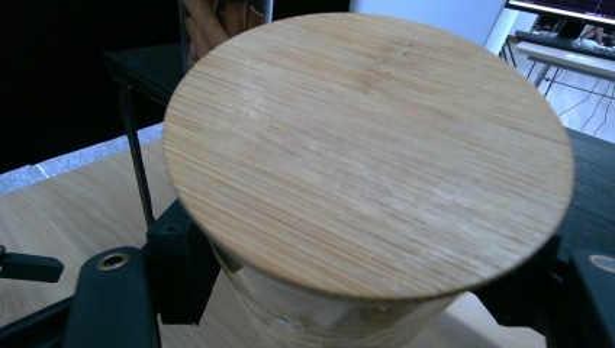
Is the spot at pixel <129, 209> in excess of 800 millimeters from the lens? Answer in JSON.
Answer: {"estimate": false}
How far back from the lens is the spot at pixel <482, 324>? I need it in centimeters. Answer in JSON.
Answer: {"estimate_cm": 35.0}
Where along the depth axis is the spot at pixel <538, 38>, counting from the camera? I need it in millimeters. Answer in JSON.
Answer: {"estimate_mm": 1320}
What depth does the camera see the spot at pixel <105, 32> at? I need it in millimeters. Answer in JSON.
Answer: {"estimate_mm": 1043}
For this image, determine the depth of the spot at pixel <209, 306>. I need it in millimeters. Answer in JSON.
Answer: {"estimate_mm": 324}
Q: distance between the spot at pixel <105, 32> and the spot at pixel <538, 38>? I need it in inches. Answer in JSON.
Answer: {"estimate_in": 66.2}
